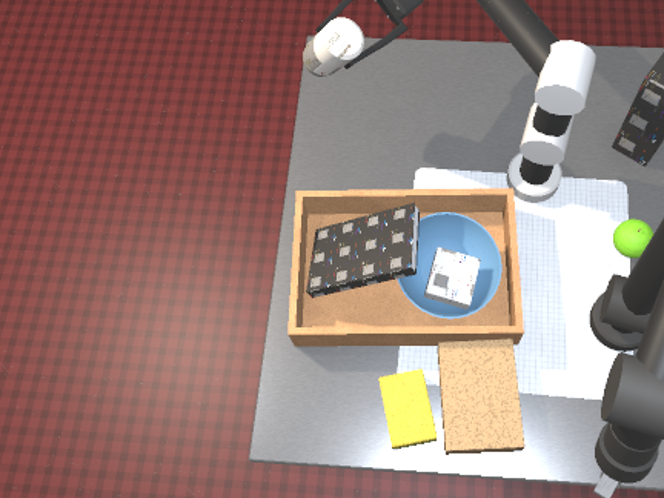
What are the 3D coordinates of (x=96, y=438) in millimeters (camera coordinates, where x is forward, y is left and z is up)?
(1975, 606, -490)

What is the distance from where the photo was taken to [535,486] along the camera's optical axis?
1812 millimetres

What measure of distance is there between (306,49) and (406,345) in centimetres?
51.7

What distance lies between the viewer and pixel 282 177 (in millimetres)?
2217

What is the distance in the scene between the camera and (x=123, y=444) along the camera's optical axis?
1961 mm

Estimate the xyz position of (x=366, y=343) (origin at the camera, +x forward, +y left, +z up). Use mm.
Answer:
(1255, -59, -159)

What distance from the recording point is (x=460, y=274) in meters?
1.223

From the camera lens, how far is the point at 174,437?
1.955 metres

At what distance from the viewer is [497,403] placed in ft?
3.818

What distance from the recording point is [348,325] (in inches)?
50.56

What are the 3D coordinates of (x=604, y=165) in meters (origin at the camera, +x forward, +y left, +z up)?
(1.355, -0.510, 0.156)

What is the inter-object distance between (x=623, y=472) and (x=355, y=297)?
554 millimetres

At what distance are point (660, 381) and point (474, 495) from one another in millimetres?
1146

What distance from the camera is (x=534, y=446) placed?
1.178 meters

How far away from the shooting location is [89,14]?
2527mm
